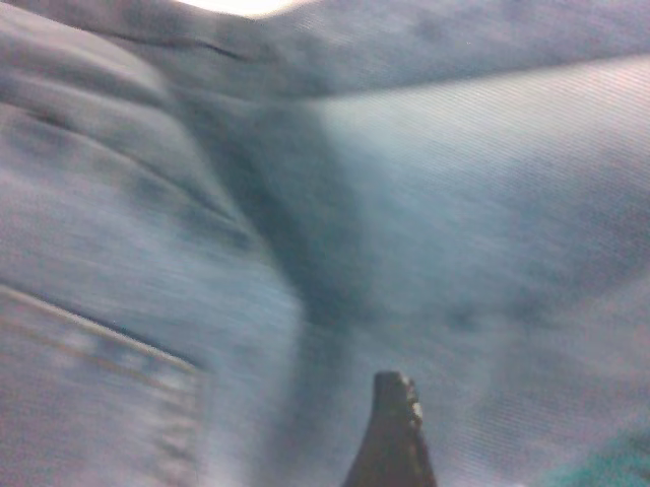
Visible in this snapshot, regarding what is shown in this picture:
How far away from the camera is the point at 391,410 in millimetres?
106

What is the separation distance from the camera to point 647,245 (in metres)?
0.162

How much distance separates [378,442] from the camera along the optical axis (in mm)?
95
